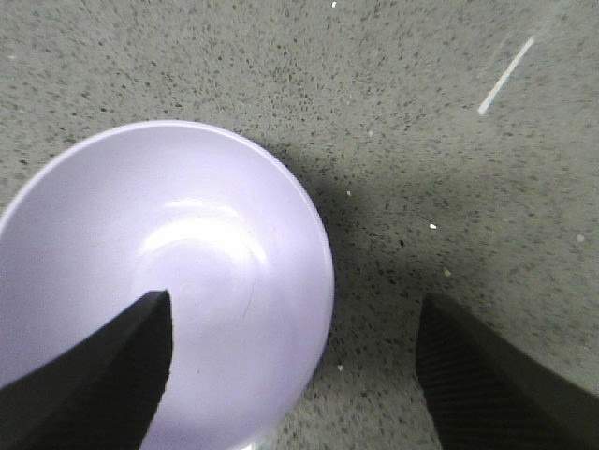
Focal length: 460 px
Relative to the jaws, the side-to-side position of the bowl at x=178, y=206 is 5.8 centimeters to the left.
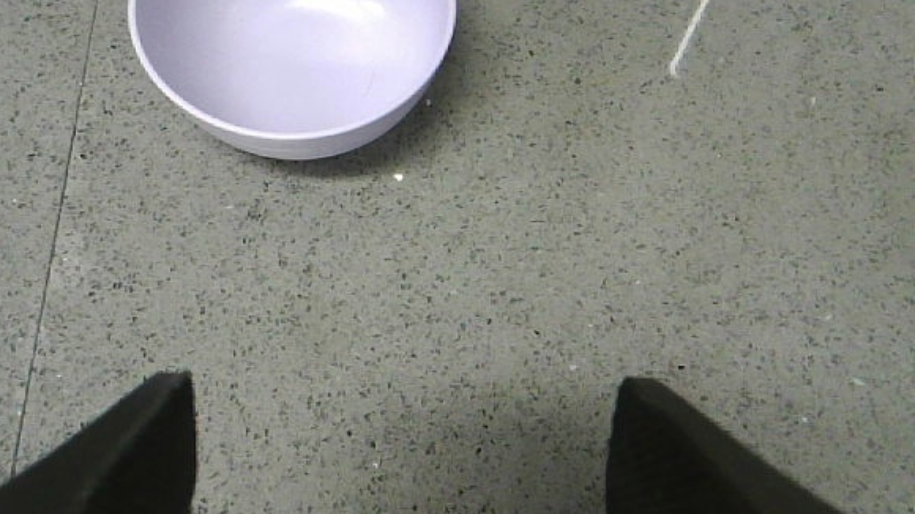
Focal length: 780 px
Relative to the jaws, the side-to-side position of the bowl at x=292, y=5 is 5.2 centimeters to the left.
